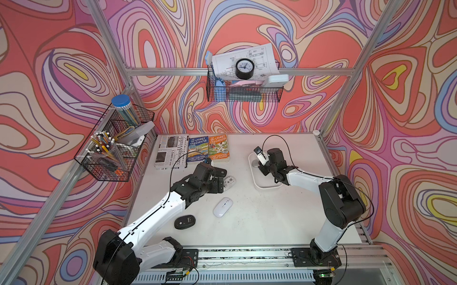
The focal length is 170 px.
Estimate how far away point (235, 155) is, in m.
1.110
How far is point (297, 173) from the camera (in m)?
0.650
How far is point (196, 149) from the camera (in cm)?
111.1
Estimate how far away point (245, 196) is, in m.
0.932
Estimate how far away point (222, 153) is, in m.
1.083
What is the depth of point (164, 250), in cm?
59.0
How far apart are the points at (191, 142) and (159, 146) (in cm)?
20.1
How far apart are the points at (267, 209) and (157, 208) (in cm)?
58.8
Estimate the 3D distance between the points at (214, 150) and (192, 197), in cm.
56.3
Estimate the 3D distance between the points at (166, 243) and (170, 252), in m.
0.037
